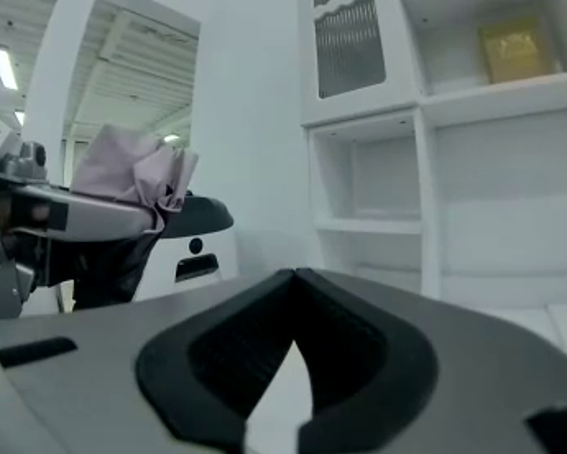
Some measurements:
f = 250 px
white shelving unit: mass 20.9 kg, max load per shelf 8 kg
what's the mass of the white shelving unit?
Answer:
The white shelving unit has a mass of 20.9 kg.
Along the viewing direction, how far away is the point at (441, 201)? Tell me briefly.
Answer:
0.637 m, roughly.
From the camera, how far is the point @ (137, 168)? Tell me briefly.
Answer:
0.172 m, roughly.
Find the distance between the point @ (137, 168) and the point at (441, 201). Tell me briefly.
Answer:
Just about 0.727 m.
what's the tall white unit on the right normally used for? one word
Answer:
Storage
I need to know: is the point at (267, 185) nearer the camera than the point at (426, 257) is? Return a boolean.
Answer:
false
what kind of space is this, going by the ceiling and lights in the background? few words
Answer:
Large indoor industrial-style space
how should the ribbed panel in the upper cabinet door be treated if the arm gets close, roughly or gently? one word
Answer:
Gently
